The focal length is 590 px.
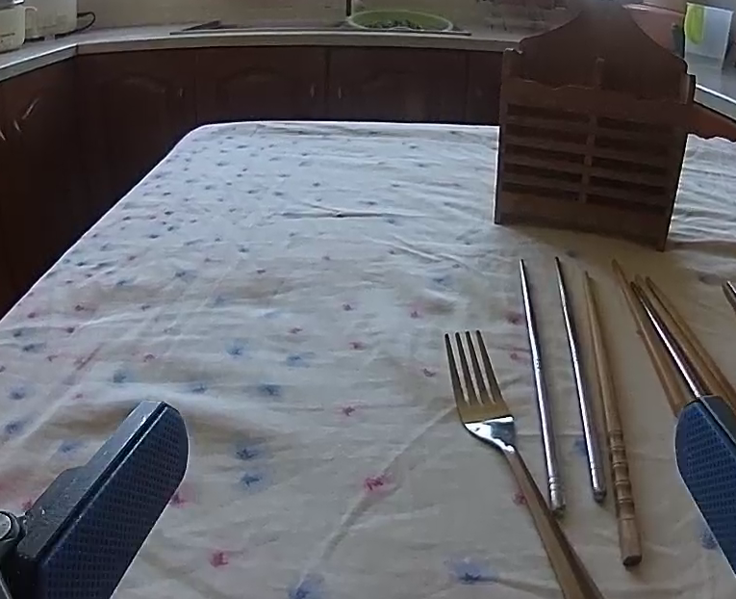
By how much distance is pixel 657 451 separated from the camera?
23.7 centimetres

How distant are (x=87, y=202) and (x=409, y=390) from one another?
1585mm

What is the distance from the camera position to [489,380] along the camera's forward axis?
0.29 metres

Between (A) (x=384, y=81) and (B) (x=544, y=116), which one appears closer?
(B) (x=544, y=116)

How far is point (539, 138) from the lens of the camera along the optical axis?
425 mm

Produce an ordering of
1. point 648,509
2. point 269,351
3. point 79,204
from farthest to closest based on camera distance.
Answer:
1. point 79,204
2. point 269,351
3. point 648,509

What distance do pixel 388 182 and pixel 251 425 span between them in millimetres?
335

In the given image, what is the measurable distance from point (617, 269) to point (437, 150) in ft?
0.98

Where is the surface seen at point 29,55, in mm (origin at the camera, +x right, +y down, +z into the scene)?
(-879, -582, 1239)

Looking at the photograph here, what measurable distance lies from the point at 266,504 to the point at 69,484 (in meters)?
0.15

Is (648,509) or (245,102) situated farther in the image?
(245,102)

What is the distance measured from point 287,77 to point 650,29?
1136mm

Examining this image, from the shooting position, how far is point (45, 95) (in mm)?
1284

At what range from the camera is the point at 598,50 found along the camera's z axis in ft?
1.40

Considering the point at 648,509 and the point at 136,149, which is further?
the point at 136,149

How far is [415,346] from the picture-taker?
31.5 centimetres

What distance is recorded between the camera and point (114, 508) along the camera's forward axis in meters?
0.09

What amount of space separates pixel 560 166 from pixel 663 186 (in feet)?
0.27

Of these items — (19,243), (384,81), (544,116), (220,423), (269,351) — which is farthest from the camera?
(384,81)

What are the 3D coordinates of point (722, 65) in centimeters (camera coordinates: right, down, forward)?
(90.7, -58.8, 124.4)

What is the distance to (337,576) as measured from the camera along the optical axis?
191 millimetres

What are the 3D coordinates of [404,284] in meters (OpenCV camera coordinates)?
(0.023, -0.009, 0.373)

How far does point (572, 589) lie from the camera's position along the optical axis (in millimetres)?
181
